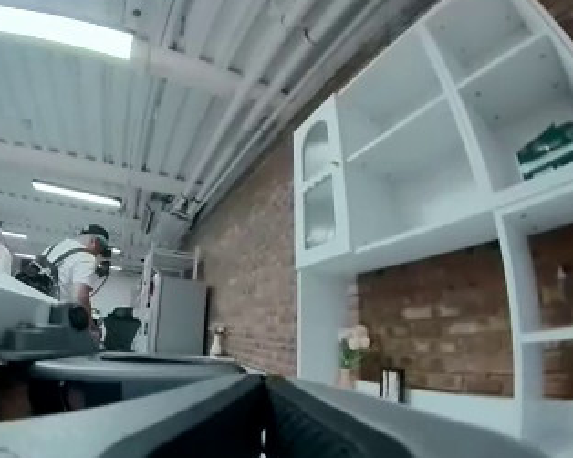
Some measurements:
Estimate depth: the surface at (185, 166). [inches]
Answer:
Roughly 135.1 in from the viewpoint.
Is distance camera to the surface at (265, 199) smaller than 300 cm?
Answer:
Yes
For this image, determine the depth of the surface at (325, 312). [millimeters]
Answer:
Looks like 1099 mm.
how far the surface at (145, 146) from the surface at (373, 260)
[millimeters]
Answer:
Roughly 3052 mm in a straight line.
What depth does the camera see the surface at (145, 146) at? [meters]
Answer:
2.998 m, roughly.
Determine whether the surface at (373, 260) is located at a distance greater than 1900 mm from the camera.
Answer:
No
